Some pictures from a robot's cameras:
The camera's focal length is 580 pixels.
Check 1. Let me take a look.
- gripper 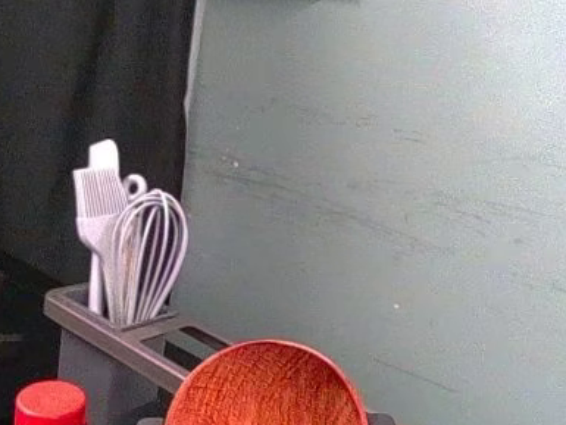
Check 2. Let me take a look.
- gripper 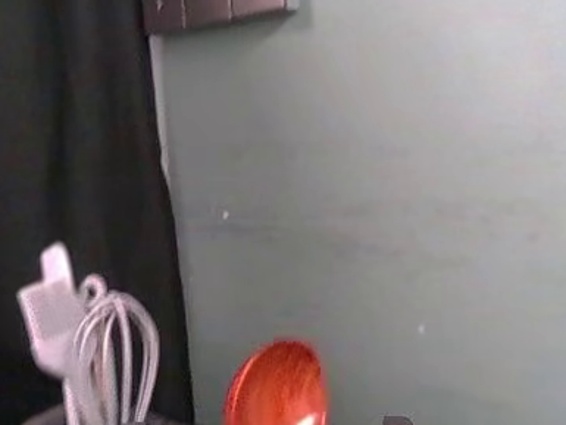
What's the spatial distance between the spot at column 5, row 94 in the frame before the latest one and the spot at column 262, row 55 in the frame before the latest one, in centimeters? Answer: 40.1 centimeters.
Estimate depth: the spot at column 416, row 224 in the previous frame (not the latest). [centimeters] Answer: 82.3 centimeters.
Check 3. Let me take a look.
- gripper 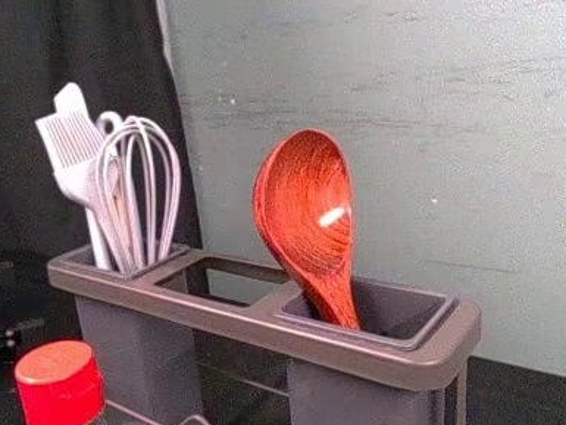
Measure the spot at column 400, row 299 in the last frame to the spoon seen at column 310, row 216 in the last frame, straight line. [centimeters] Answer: 5.5 centimeters.
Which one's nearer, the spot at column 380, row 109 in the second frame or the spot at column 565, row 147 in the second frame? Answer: The spot at column 565, row 147 in the second frame.
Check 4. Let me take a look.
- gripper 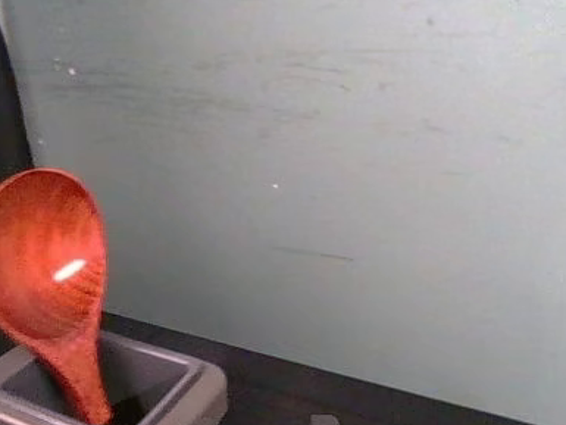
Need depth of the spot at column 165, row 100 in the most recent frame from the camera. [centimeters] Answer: 79.0 centimeters.
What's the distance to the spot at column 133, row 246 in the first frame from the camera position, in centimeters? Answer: 37.0 centimeters.
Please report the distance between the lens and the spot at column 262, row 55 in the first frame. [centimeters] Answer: 92.8 centimeters.
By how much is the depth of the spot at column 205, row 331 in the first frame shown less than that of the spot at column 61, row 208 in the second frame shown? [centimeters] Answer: 53.5 centimeters.
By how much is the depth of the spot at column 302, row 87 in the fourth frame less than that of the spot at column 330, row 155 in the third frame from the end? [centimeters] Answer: 10.8 centimeters.
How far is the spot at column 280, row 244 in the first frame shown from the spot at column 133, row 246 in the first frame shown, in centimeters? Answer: 58.6 centimeters.
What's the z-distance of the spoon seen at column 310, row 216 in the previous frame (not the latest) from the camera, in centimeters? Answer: 27.1 centimeters.
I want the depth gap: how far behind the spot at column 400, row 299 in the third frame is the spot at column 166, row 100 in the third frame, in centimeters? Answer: 68.2 centimeters.
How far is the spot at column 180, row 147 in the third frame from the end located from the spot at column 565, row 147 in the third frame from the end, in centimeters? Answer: 56.6 centimeters.
